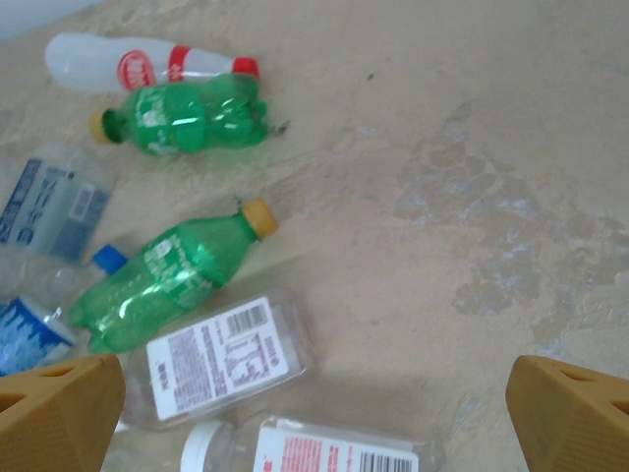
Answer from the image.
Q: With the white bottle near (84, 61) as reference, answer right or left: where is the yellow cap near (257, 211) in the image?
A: right
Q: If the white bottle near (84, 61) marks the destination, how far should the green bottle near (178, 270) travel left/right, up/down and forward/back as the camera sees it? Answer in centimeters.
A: 13 left, 19 up, 11 forward
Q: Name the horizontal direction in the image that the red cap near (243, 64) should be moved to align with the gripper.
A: right
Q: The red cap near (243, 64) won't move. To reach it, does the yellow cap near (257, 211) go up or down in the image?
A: up
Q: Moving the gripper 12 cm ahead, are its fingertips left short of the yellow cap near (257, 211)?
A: yes
